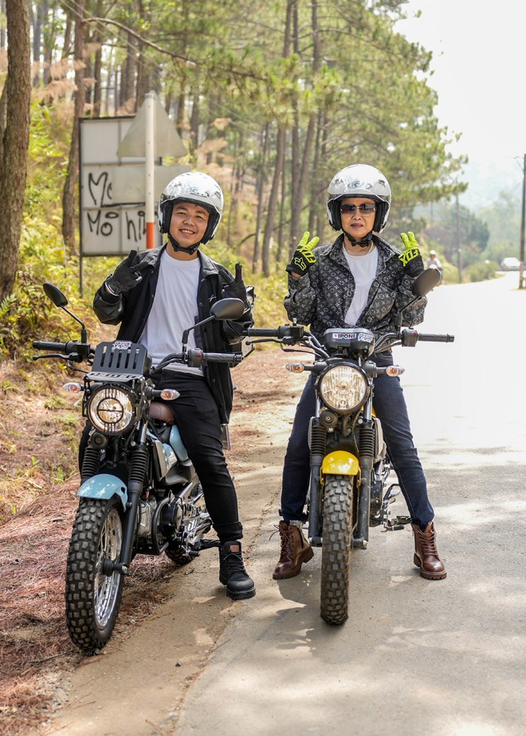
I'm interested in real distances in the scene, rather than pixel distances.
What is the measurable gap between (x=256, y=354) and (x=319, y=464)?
12.5 m

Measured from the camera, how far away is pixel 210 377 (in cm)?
489

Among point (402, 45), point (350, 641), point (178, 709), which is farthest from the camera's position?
point (402, 45)

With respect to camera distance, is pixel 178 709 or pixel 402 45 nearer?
pixel 178 709

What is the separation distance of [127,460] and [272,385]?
8.69 metres

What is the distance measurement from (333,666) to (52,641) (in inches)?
52.0

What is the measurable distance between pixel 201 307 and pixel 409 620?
1947 mm

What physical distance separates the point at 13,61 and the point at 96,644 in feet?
27.4

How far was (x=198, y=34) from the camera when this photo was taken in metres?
23.5

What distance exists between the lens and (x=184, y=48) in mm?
23266

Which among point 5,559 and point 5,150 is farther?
point 5,150

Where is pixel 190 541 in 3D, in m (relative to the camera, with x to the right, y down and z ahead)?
(-0.39, 0.92, 4.82)

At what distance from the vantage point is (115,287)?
4691 millimetres

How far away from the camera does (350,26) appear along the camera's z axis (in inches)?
1328

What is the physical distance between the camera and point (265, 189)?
243ft

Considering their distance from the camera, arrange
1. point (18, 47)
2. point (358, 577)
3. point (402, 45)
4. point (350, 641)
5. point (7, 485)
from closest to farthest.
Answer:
point (350, 641)
point (358, 577)
point (7, 485)
point (18, 47)
point (402, 45)

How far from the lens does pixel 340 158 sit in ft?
163

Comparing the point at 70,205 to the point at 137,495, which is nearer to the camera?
the point at 137,495

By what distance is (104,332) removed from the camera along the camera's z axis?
13633mm

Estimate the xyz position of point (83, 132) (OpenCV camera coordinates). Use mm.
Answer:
(-2265, -2968, 11414)

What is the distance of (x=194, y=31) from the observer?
75.3 ft

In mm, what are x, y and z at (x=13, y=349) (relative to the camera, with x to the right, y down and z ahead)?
(-2949, -222, 10727)

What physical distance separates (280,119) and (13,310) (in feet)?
25.0
